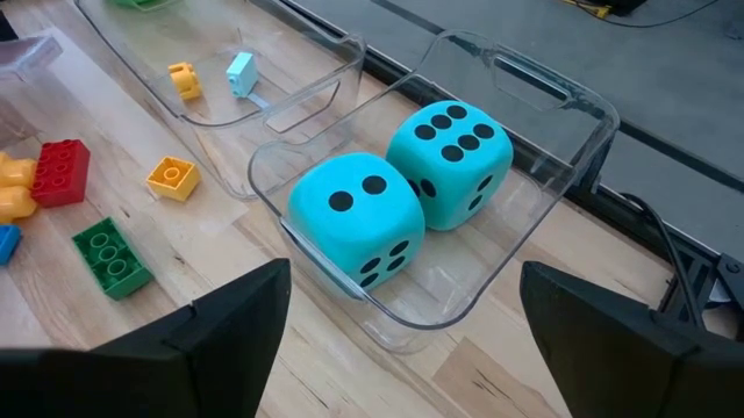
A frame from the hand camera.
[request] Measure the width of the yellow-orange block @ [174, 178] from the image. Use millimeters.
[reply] 39 mm
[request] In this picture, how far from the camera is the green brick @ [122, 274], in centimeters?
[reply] 29.1 cm
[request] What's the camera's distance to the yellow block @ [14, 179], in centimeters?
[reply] 32.9 cm
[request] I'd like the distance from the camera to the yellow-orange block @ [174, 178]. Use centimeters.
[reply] 34.3 cm
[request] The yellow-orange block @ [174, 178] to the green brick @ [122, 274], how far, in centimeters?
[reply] 9.6 cm
